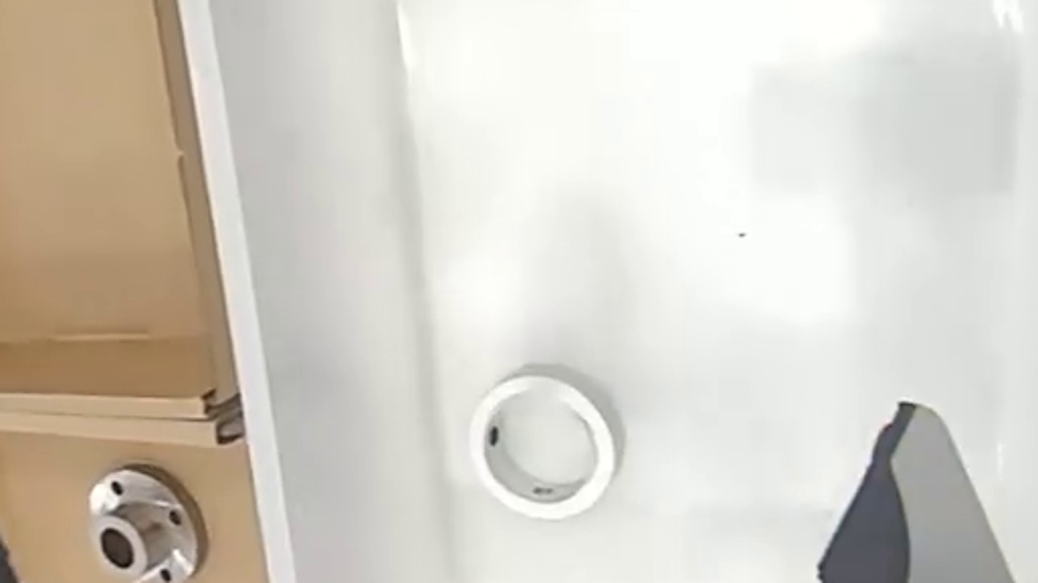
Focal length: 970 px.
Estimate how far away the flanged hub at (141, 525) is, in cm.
40.3
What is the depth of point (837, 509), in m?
0.288
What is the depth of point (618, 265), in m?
0.298
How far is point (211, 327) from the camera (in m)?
0.311
